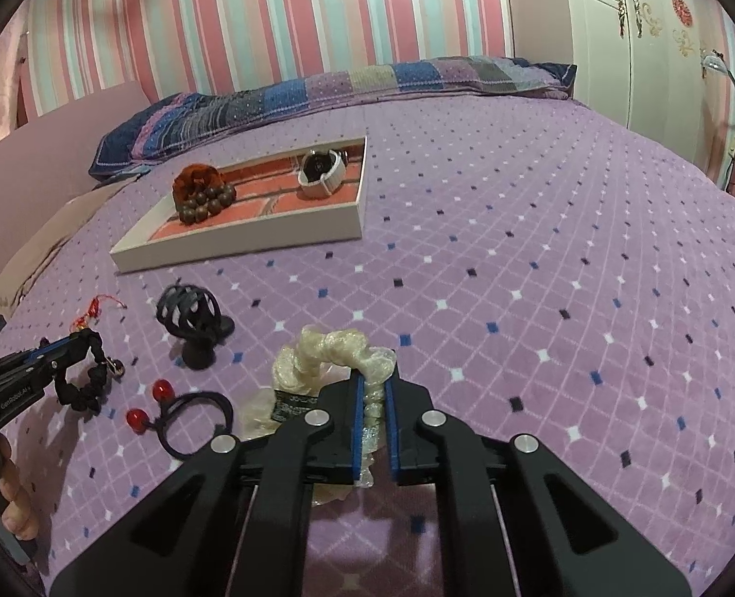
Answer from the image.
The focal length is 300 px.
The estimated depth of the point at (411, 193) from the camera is 324 mm.
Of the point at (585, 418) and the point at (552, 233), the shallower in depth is the point at (585, 418).
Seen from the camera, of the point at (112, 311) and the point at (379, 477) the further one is the point at (112, 311).
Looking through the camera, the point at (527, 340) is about 160 mm away.
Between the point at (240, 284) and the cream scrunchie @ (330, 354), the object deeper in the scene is the point at (240, 284).
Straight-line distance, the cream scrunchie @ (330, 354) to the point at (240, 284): 164 mm.
